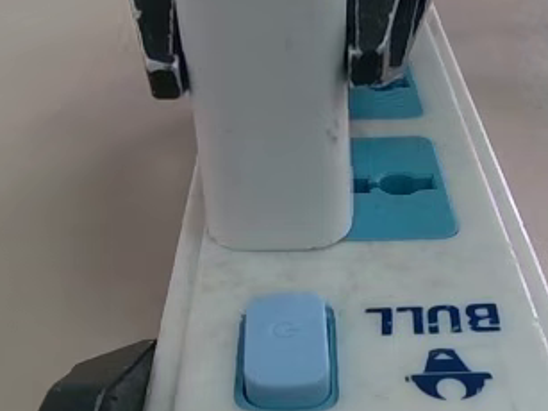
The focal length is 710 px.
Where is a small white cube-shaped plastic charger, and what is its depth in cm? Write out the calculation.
Pixel: (265, 59)
Endpoints: (189, 66), (344, 65)
Size in the image = √((344 − 189)² + (66 − 65)²) = 155 px
Physical size ≈ 1.9 cm
Distance from the camera = focal length × physical size ÷ size in the image = 710 × 1.9 ÷ 155 = 8.7 cm
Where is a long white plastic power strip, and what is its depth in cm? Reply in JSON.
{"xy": [432, 345], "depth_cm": 9.1}
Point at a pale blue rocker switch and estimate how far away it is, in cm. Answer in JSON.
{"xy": [282, 352], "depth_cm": 8.7}
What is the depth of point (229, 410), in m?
0.08
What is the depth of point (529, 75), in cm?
22.7
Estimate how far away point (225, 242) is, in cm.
10.8
